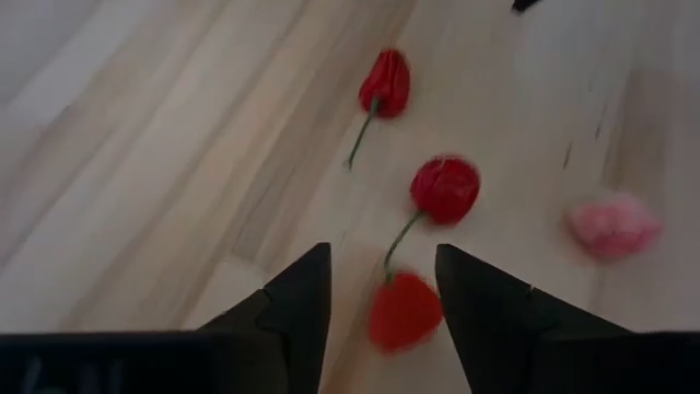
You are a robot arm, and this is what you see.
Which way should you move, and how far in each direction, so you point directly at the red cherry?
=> 7 mm right and 19 mm down.
